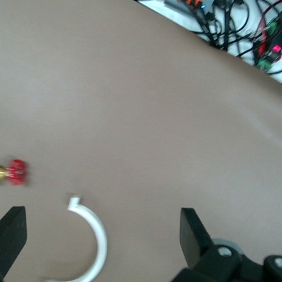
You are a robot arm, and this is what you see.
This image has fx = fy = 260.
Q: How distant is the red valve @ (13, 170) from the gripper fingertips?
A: About 38 cm.
